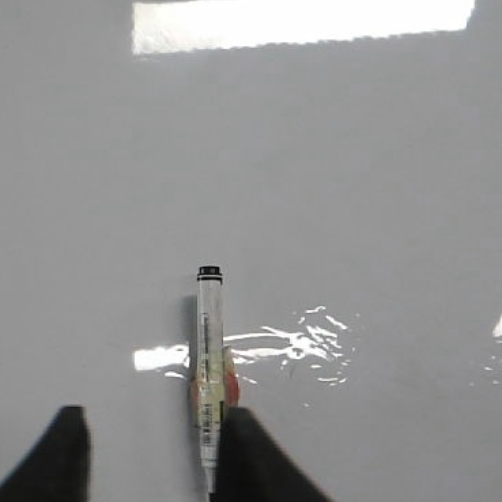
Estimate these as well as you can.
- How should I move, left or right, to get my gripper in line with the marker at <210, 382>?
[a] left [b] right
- b
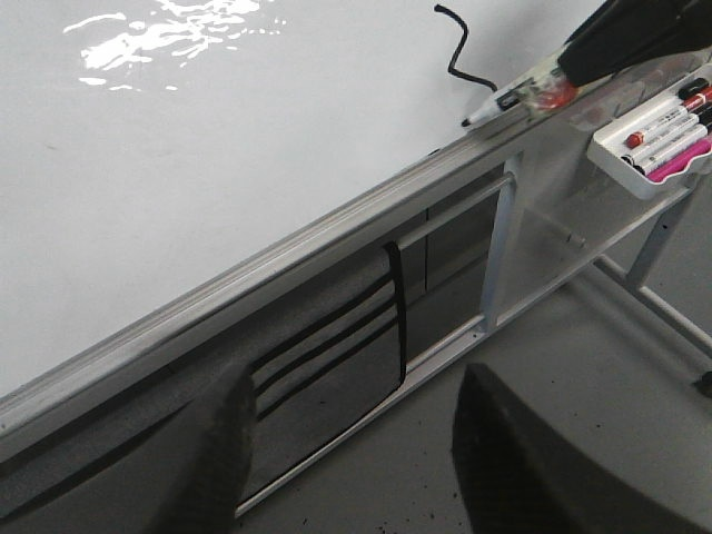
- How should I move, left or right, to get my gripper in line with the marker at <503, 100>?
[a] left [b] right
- b
